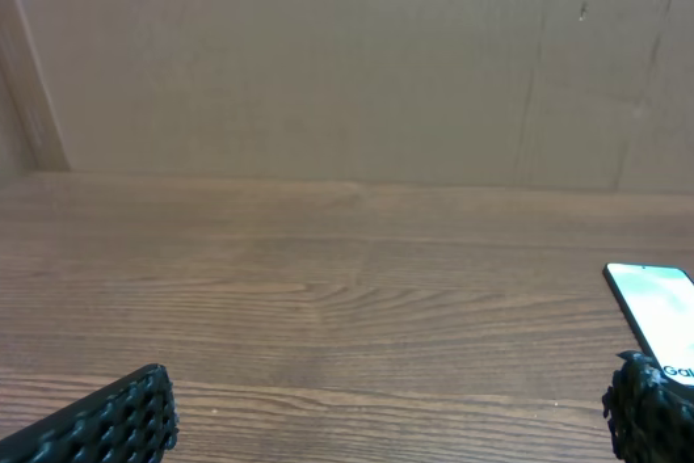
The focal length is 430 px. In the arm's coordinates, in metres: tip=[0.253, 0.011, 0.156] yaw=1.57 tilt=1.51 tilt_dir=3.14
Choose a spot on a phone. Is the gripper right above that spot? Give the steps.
Phone: pixel (686, 336)
Going straight down, the gripper lands: below the picture
Error right in the picture ≈ 0.252 m
Error up in the picture ≈ 0.189 m
Picture right, in the arm's axes = (cos(yaw), sin(yaw)) = (cos(1.57), sin(1.57)) = (0.001, 1.000)
Picture up, in the arm's axes = (-sin(yaw), cos(yaw)) = (-1.000, 0.001)
Move = error right * picture right + error up * picture up = 0.252 * (0.001, 1.000) + 0.189 * (-1.000, 0.001) = (-0.189, 0.252) m
Goal = tip + move = (0.253, 0.011) + (-0.189, 0.252) = (0.064, 0.263) m
Length of the move = sqrt((-0.189)^2 + 0.252^2) = 0.315 m
Lined up (within 0.02 m)? 0.315 >= 0.02, so no
